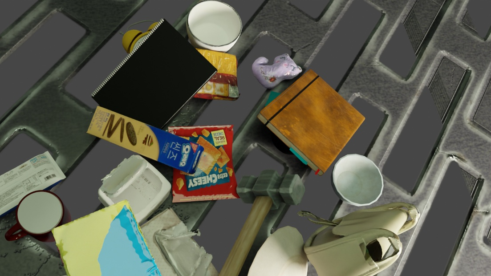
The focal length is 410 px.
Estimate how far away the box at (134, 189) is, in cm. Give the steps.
Opposite edges: (147, 160), (104, 206)
Actual size: about 10.7 cm
Apparent size = sqrt((147 - 104)^2 + (206 - 160)^2) = 63 px
Distance = focal length * actual size / apparent size = 410 * 10.7 / 63 = 69.6 cm
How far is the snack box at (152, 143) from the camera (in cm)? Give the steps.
Opposite edges: (91, 119), (199, 160)
Actual size: about 21.0 cm
Apparent size = sqrt((199 - 91)^2 + (160 - 119)^2) = 116 px
Distance = focal length * actual size / apparent size = 410 * 21.0 / 116 = 74.2 cm
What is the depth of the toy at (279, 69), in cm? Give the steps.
Opposite edges: (255, 77), (292, 59)
Actual size: about 8.9 cm
Apparent size = sqrt((292 - 255)^2 + (77 - 59)^2) = 41 px
Distance = focal length * actual size / apparent size = 410 * 8.9 / 41 = 89.0 cm
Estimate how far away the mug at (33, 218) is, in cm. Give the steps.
Opposite edges: (5, 238), (69, 212)
Actual size: about 11.4 cm
Apparent size = sqrt((69 - 5)^2 + (238 - 212)^2) = 69 px
Distance = focal length * actual size / apparent size = 410 * 11.4 / 69 = 67.7 cm
